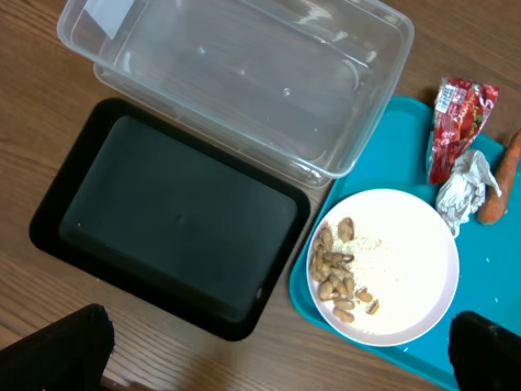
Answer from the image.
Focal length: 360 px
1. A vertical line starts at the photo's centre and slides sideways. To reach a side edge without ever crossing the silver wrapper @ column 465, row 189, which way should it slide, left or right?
left
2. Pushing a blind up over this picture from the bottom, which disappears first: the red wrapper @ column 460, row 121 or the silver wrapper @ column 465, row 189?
the silver wrapper
